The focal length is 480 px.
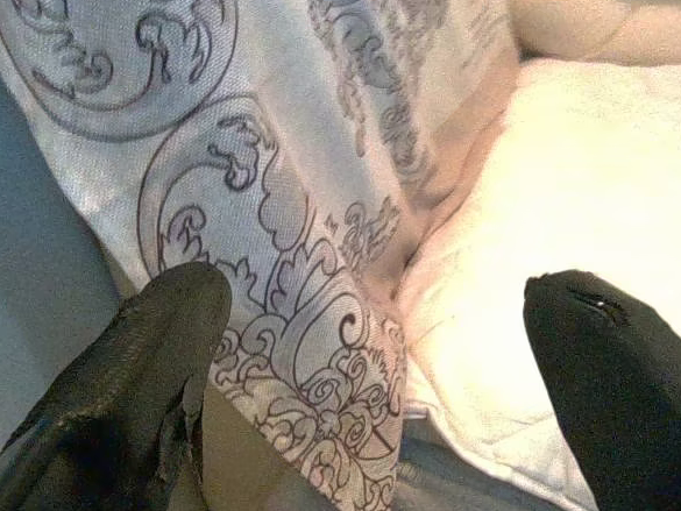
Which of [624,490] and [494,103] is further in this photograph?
[494,103]

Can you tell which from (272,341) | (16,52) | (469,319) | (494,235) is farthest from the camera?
(494,235)

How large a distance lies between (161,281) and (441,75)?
565 mm

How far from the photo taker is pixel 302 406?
0.867 ft

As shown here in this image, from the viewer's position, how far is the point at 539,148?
71.7 cm

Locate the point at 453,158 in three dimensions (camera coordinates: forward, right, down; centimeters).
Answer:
(64.0, 15.2, -12.9)

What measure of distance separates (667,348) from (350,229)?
0.283 metres

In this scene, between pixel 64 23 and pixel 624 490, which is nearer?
pixel 624 490

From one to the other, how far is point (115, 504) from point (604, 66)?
1.205 metres

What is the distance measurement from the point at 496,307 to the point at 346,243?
0.540 ft

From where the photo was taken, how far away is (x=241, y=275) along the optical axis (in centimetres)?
22.3

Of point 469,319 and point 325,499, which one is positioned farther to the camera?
point 469,319

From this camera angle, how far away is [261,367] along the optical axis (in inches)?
9.51

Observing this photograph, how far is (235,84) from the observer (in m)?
0.218

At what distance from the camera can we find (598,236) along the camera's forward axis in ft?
1.672

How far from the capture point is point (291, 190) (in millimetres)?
246

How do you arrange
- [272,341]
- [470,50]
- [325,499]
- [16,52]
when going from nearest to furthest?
[16,52]
[272,341]
[325,499]
[470,50]

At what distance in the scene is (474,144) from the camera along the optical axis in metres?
0.712

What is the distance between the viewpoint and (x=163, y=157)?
20.0 centimetres

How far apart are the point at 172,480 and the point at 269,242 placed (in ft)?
0.541

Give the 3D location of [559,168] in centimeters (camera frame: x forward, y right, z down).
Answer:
(65.4, 30.1, -12.0)

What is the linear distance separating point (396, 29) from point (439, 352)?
0.940 ft

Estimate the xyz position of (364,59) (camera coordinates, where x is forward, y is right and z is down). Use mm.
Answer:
(346, 18, -142)
